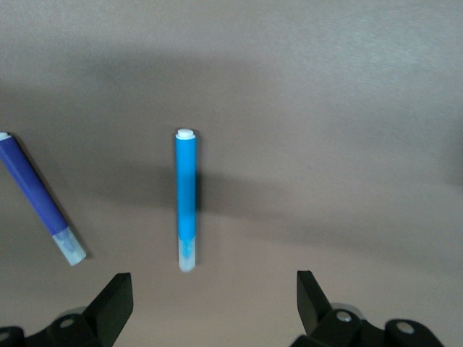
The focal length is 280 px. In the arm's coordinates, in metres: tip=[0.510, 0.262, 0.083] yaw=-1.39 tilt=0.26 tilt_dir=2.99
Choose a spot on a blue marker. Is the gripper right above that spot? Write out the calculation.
Blue marker: at (13, 158)
Spot straight below the gripper: (228, 206)
Error right in the picture ≈ -0.176 m
Error up in the picture ≈ 0.046 m
Picture right, in the arm's axes = (cos(yaw), sin(yaw)) = (cos(-1.39), sin(-1.39)) = (0.180, -0.984)
Picture up, in the arm's axes = (-sin(yaw), cos(yaw)) = (0.984, 0.180)
Move = error right × picture right + error up × picture up = -0.176 × (0.180, -0.984) + 0.046 × (0.984, 0.180) = (0.014, 0.181) m
Goal = tip + move = (0.510, 0.262) + (0.014, 0.181) = (0.524, 0.443) m
Length of the move = √(0.014² + 0.181²) = 0.182 m
Lined up (within 0.02 m)? 0.182 ≥ 0.02, so no
